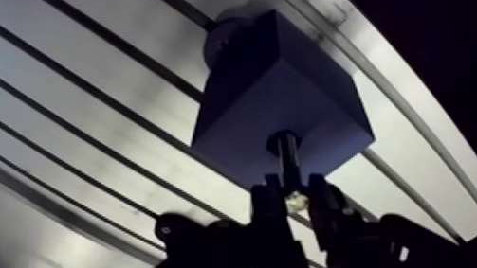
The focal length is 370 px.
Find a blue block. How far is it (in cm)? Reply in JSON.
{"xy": [279, 88], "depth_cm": 17.5}
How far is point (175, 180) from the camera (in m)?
0.329
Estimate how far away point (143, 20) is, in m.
0.227
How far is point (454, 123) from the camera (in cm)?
26.2
